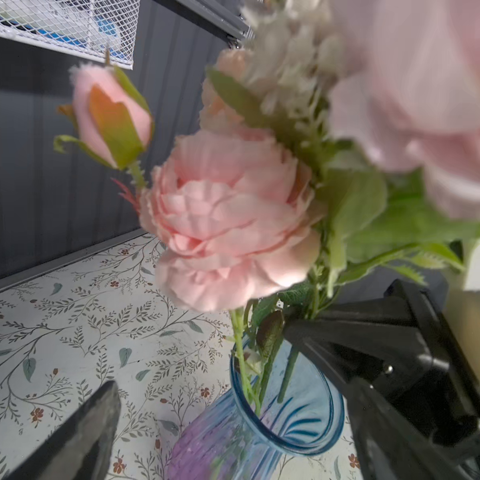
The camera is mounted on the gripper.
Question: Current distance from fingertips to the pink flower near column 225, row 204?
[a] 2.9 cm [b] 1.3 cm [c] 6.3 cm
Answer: c

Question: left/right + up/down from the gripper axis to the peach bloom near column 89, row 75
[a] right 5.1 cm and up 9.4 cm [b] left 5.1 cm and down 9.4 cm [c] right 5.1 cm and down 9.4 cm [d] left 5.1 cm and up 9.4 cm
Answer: d

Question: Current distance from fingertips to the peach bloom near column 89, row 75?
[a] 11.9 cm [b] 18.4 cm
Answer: a

